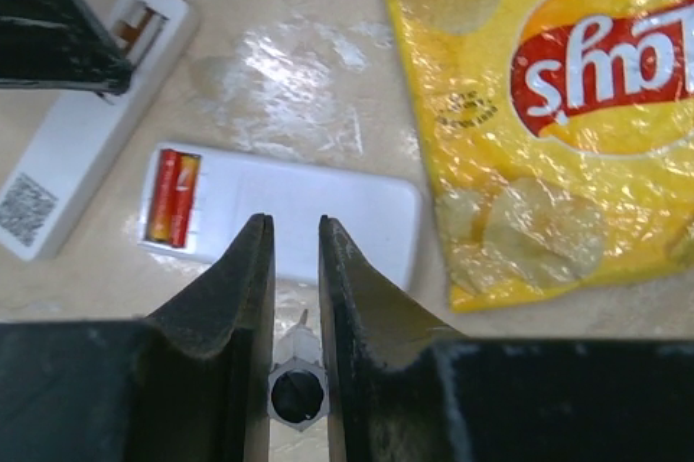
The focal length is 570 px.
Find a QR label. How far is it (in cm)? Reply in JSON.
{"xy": [25, 208], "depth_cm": 27.7}
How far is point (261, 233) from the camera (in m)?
0.128
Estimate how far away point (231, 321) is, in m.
0.080
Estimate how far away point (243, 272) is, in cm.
10.2
